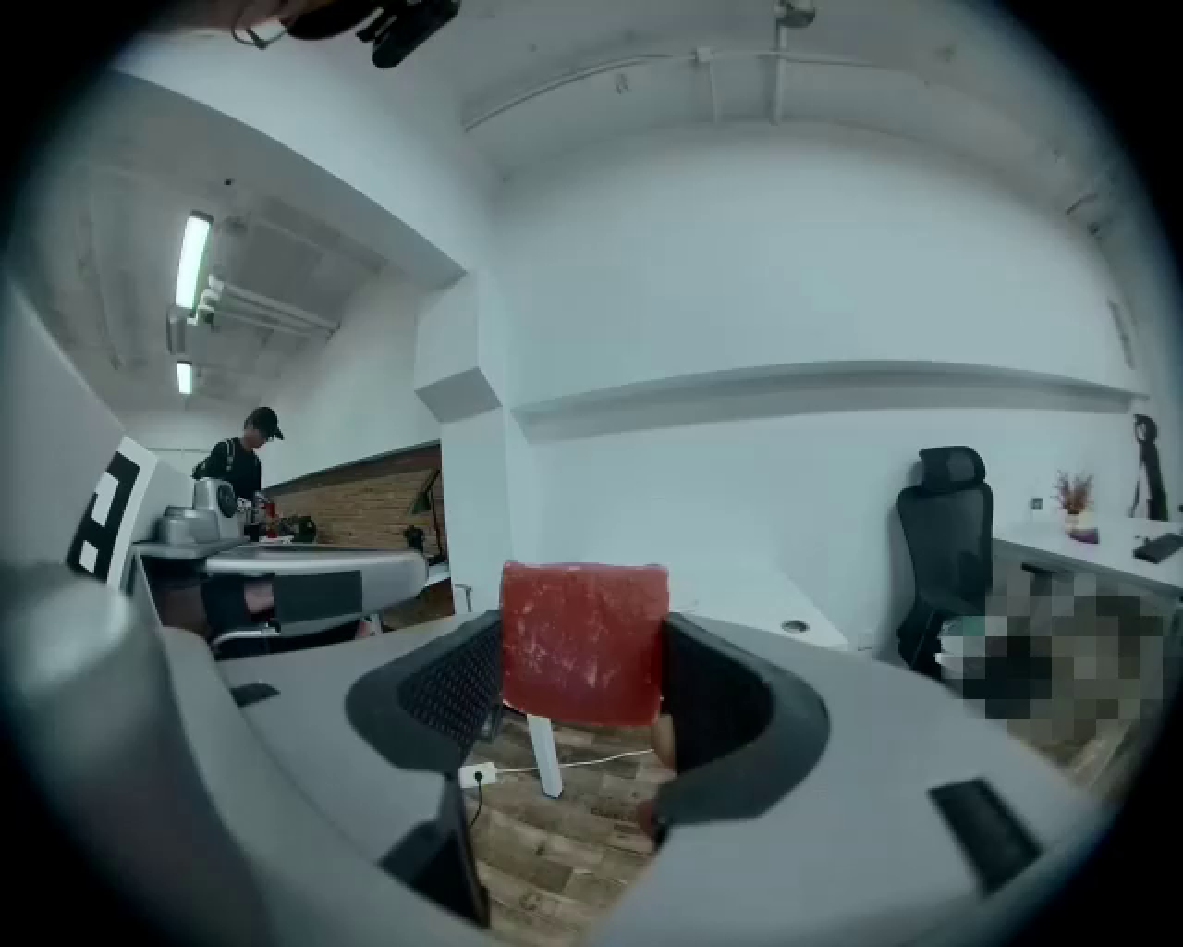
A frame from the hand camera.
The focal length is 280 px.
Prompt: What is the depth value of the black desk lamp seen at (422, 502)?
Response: 134.2 cm

